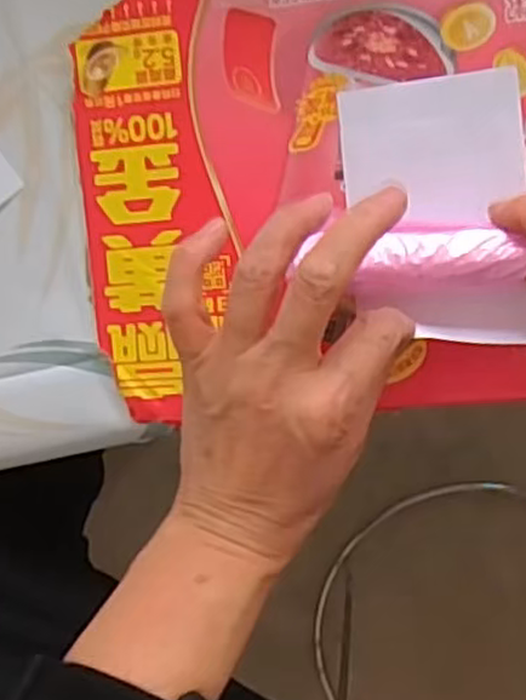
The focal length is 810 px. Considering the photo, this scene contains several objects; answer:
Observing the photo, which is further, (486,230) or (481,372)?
(481,372)

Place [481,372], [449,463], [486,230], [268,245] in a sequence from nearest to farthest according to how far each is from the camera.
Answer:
[268,245] → [486,230] → [481,372] → [449,463]

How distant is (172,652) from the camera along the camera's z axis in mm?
285

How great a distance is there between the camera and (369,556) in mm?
867

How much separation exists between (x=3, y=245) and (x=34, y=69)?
0.09 m

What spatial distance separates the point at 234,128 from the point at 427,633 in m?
0.68

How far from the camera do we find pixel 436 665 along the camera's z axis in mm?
873

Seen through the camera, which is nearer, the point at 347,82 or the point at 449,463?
the point at 347,82

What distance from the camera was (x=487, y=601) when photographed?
0.86 m

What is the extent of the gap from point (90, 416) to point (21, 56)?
174 millimetres

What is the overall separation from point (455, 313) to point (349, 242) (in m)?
0.10

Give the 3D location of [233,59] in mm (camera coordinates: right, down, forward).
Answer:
(-13, -132, 362)

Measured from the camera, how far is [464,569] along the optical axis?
865mm

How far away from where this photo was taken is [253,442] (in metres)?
0.30

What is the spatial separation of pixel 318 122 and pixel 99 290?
0.425 ft

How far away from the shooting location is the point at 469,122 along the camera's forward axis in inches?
13.81

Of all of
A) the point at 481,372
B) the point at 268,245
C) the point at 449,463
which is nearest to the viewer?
the point at 268,245

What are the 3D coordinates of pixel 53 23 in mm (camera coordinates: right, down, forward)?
(-98, -154, 377)

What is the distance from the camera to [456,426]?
829 mm

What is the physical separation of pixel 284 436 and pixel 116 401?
0.421 ft

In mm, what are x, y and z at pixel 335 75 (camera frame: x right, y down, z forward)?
(32, -123, 358)

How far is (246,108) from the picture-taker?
364 mm

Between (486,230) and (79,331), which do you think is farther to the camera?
(79,331)
